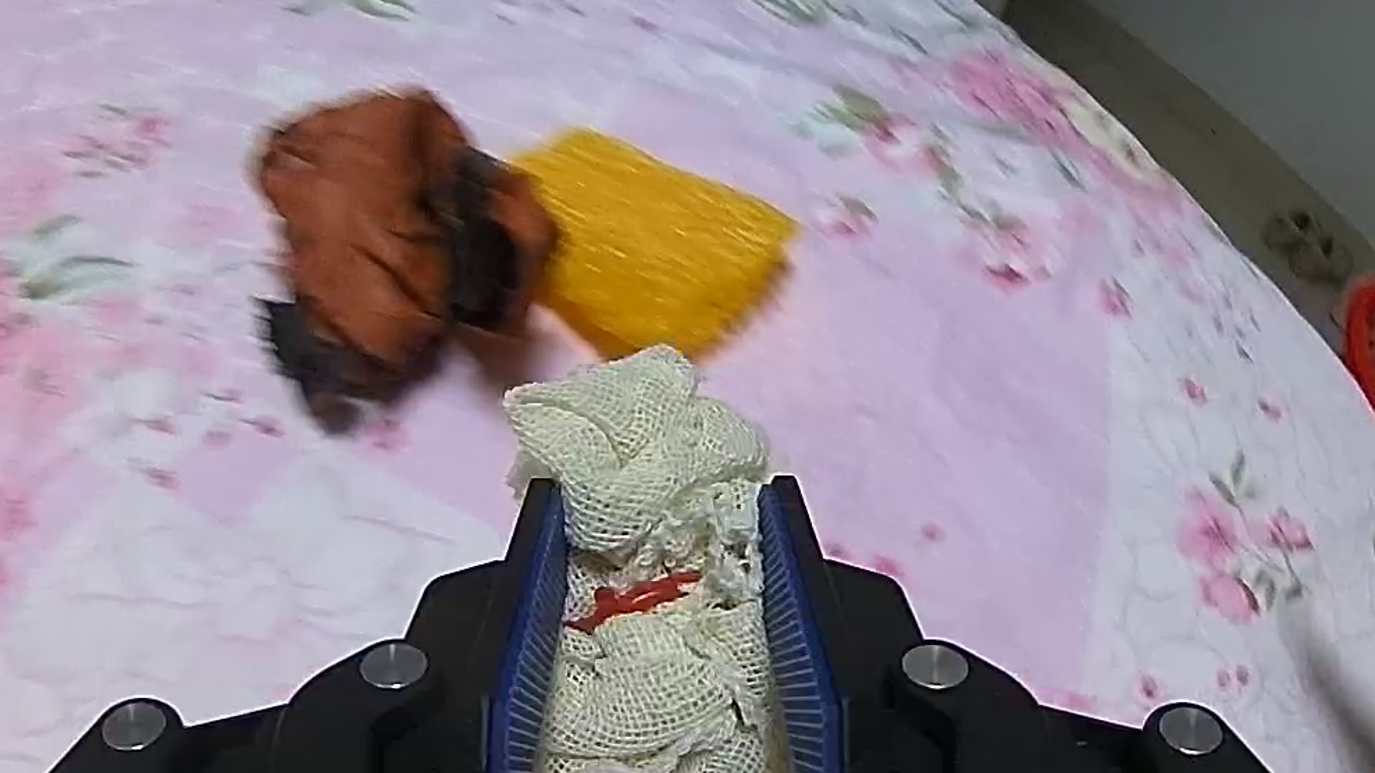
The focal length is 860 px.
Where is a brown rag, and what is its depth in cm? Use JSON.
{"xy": [391, 238], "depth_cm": 18.4}
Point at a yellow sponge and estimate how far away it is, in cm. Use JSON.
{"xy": [655, 238], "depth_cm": 22.2}
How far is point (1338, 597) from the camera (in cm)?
17.7
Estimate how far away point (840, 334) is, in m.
0.23
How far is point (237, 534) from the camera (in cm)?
16.6
